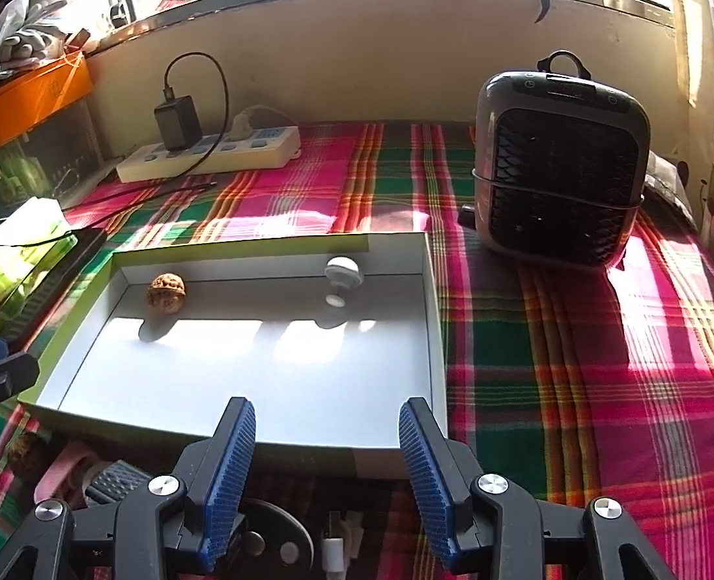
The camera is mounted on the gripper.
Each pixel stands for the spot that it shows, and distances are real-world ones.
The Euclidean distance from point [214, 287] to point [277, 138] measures 24cm.
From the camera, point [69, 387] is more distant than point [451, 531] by 15cm.
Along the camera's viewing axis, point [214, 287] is 29cm out.
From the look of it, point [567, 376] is 21cm from the camera.
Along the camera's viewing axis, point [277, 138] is 45cm out.
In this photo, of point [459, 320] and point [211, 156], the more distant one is point [211, 156].
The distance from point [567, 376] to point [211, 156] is 43cm.
